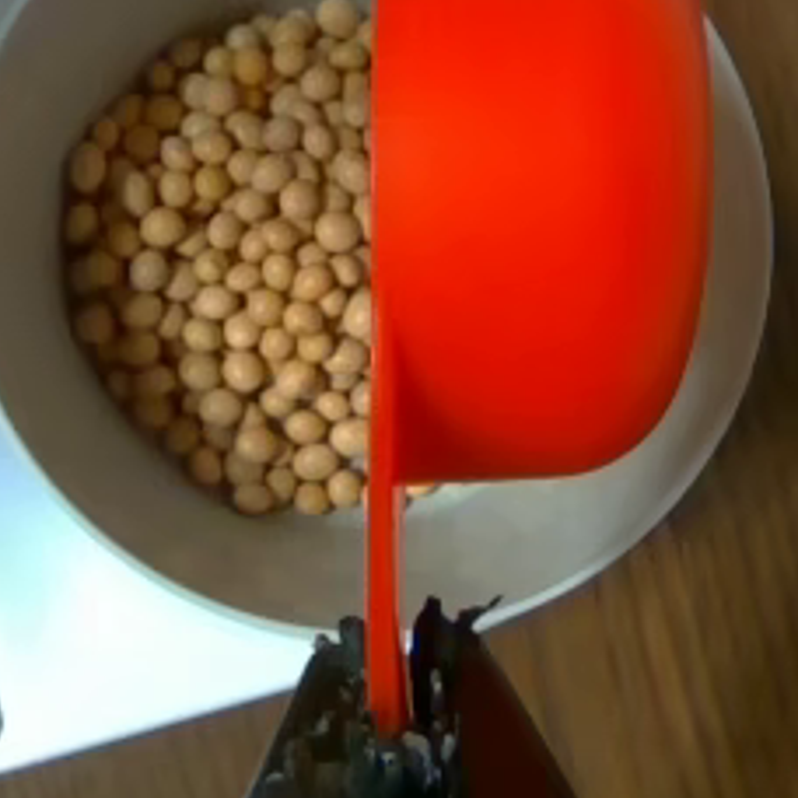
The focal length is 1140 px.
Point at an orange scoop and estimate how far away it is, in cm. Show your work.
Pixel: (537, 82)
Edge pixels: (376, 298), (698, 302)
Span in pixels = sqrt((698 - 376)**2 + (302 - 298)**2) = 322 px
True span ~ 2.9 cm
Distance from the camera = focal length * true span / span in pixels = 1140 * 2.9 / 322 = 10.3 cm
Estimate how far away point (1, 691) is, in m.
0.213
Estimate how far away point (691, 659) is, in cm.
24.9
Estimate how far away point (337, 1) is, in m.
0.194
